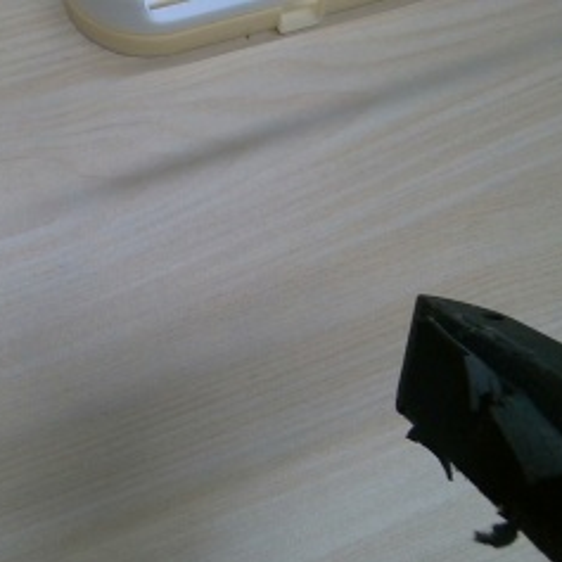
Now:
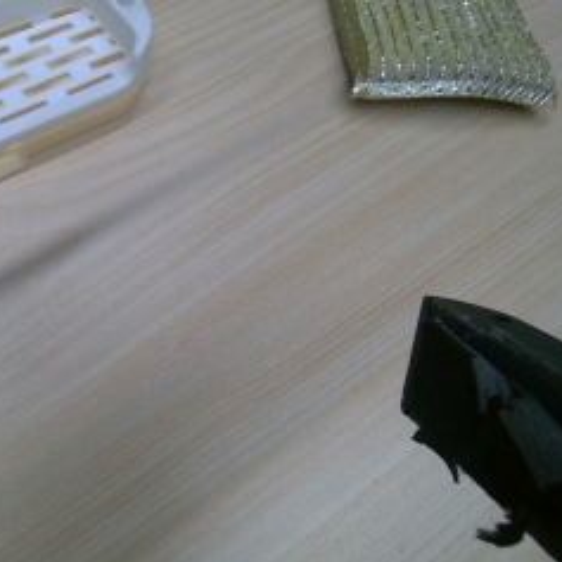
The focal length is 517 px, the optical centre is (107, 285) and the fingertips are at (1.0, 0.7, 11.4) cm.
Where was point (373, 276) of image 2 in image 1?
out of view
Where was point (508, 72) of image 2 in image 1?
out of view
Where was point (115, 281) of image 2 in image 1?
[405, 149]
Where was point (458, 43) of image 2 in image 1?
out of view
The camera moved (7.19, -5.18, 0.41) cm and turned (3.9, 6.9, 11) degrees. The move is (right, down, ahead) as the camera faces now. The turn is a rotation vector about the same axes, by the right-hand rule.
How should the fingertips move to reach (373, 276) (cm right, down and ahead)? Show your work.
Match in image 1: out of view, so can't triangulate
Depth ≈ 20.0 cm
Right of the camera = (x - centre x) × depth / focal length = (373 - 107) × 20.0 / 517 = 10.3 cm
Down from the camera = (y - centre y) × depth / focal length = (276 - 285) × 20.0 / 517 = -0.3 cm
From the fingertips = (right, down, depth) - fingertips = (10.3, -0.3, 20.0) - (1.0, 0.7, 11.4) = (9.3, -1.0, 8.6) cm
Would the fingertips close on that exact spot? no
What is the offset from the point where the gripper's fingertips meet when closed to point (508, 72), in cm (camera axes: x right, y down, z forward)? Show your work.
Match in image 1: out of view, so can't triangulate
Depth ≈ 22.8 cm
Right of the camera ≈ 17.9 cm
Down from the camera ≈ -9.5 cm
From the fingertips = (right, down, depth) - fingertips = (17.9, -9.5, 22.8) - (1.0, 0.7, 11.4) = (16.9, -10.2, 11.4) cm
Would the fingertips close on that exact spot? no
